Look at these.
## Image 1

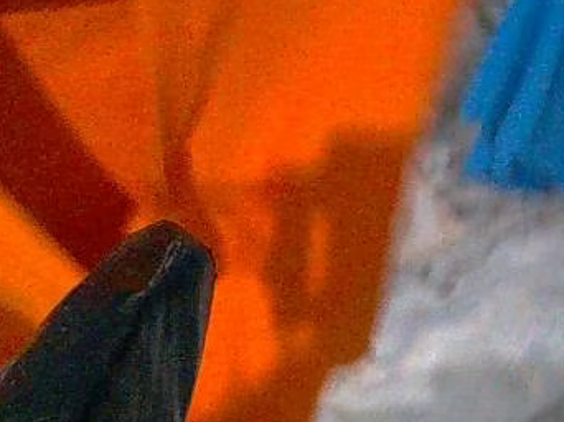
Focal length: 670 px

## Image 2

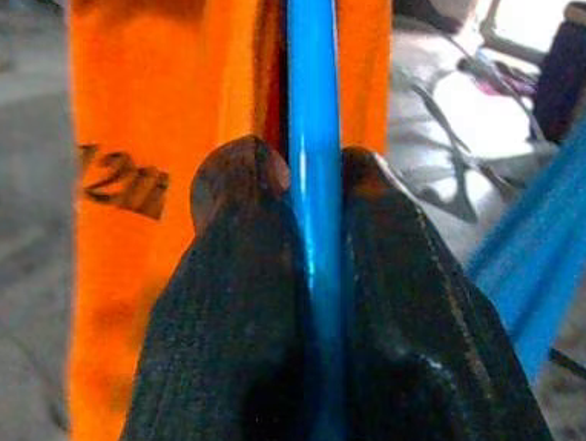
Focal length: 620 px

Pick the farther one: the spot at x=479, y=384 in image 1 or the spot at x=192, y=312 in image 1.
the spot at x=479, y=384 in image 1
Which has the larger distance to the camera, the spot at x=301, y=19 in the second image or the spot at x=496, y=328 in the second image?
the spot at x=301, y=19 in the second image
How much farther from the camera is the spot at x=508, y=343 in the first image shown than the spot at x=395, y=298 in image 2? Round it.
80 centimetres
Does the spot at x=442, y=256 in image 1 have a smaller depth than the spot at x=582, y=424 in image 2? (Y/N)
Y
